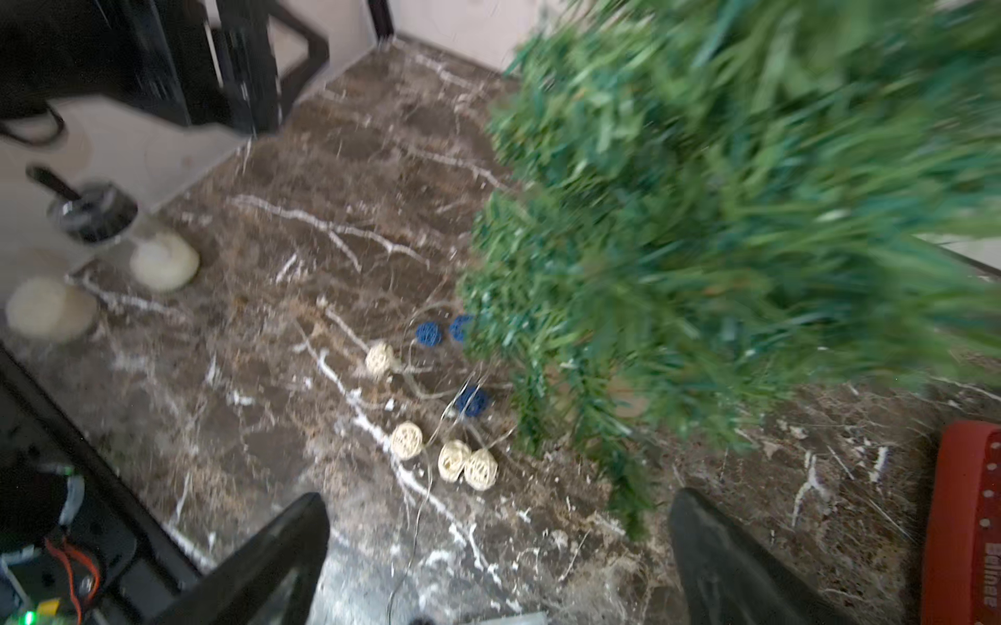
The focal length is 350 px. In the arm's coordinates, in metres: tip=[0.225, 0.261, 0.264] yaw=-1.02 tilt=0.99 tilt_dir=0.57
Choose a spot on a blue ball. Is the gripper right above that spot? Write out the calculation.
Blue ball: pixel (429, 333)
Spot straight below the gripper: (507, 522)
Gap right in the image ≈ -0.088 m
Gap up in the image ≈ 0.172 m
Image right, in the arm's axes = (cos(yaw), sin(yaw)) = (cos(-1.02), sin(-1.02)) = (0.523, -0.852)
Image up, in the arm's axes = (-sin(yaw), cos(yaw)) = (0.852, 0.523)
Move = gap right × image right + gap up × image up = -0.088 × (0.523, -0.852) + 0.172 × (0.852, 0.523) = (0.101, 0.165) m
Goal = tip + move = (0.225, 0.261) + (0.101, 0.165) = (0.326, 0.426) m
Distance to move = √(0.101² + 0.165²) = 0.193 m
Lined up (within 0.02 m)? 0.193 ≥ 0.02, so no
